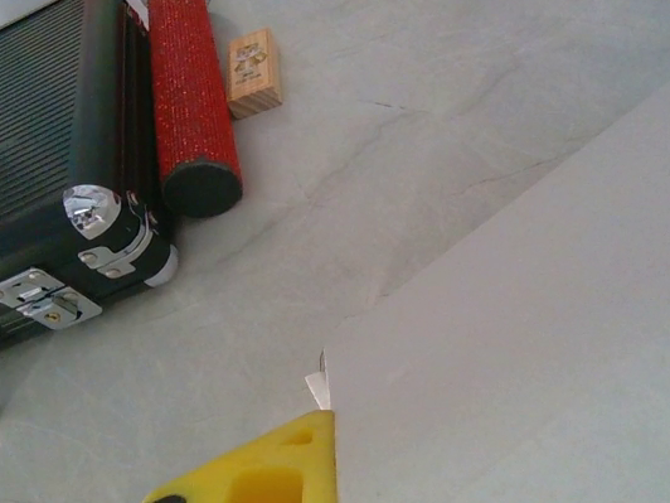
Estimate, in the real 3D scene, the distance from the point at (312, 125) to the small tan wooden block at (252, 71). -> around 5.5 centimetres
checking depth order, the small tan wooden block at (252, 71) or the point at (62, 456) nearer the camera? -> the point at (62, 456)
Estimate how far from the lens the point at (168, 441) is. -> around 19.8 centimetres
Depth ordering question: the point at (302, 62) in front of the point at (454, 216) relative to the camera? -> nope
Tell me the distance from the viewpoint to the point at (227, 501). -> around 6.5 centimetres
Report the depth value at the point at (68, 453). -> around 21.0 centimetres
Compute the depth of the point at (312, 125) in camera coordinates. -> around 26.9 centimetres
